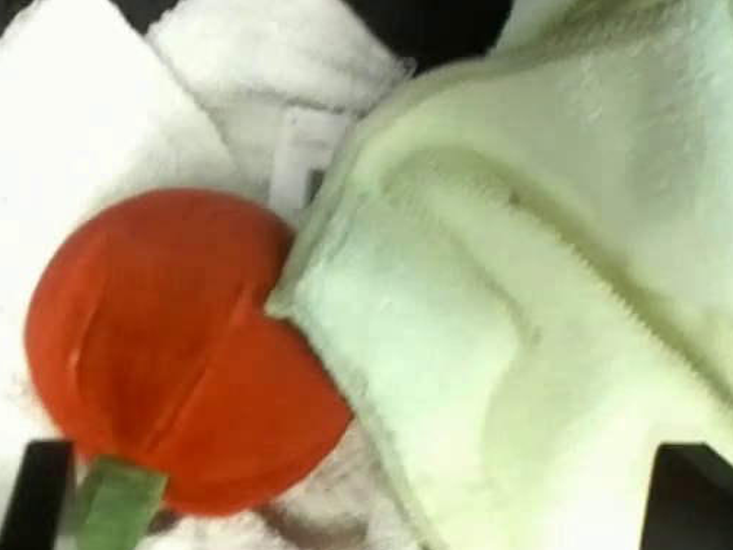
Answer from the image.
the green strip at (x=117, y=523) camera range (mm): 243
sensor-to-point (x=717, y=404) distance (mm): 267
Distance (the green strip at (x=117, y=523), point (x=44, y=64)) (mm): 122
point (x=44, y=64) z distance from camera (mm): 276
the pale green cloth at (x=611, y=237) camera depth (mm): 263
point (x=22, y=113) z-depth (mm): 276
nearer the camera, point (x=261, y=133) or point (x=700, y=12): point (x=700, y=12)
